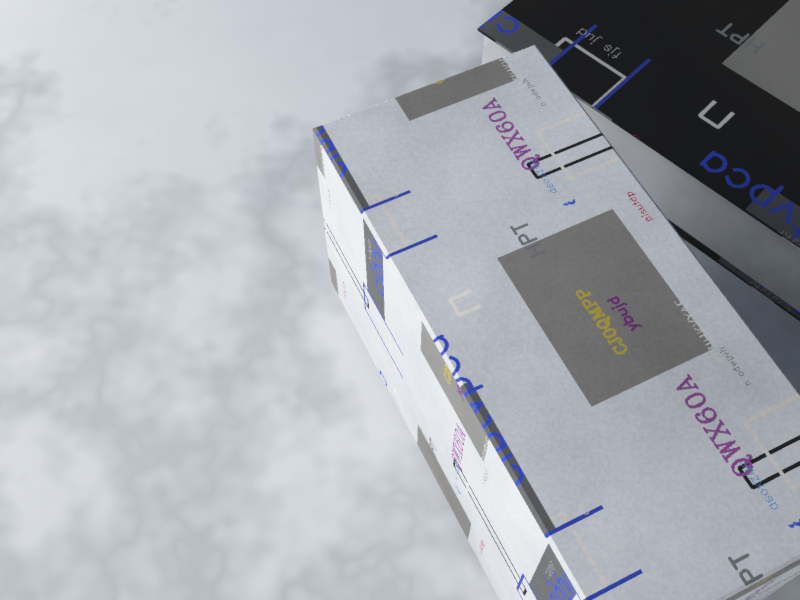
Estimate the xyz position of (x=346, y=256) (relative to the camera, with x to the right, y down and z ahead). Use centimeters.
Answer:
(-1.4, -1.2, 25.8)

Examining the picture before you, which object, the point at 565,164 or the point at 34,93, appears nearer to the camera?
the point at 565,164

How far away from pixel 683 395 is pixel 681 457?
1.4 cm

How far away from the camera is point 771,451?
0.192 meters

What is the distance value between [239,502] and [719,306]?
13.6 centimetres

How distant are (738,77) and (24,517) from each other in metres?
0.246

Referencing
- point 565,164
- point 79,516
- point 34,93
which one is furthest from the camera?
point 34,93

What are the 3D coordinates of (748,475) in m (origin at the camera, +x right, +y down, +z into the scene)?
(0.068, 0.034, 0.190)

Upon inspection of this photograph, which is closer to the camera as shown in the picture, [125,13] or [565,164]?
[565,164]

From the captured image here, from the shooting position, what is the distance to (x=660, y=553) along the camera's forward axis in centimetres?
18.2

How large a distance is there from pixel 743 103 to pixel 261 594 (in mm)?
201

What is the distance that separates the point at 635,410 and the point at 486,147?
0.239 ft

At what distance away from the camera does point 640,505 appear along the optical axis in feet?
0.613

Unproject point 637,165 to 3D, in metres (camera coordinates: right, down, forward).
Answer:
(0.074, -0.042, 0.302)

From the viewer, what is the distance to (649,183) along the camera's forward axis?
11.93 inches

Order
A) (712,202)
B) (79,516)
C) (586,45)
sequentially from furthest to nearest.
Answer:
(586,45), (712,202), (79,516)

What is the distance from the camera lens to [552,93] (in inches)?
9.39

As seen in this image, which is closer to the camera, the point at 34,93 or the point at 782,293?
the point at 782,293

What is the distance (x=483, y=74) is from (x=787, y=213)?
101mm

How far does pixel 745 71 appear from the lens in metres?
0.302

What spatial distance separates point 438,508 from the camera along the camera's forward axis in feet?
0.861

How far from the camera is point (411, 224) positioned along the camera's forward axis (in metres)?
0.219

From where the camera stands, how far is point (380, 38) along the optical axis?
0.348 metres
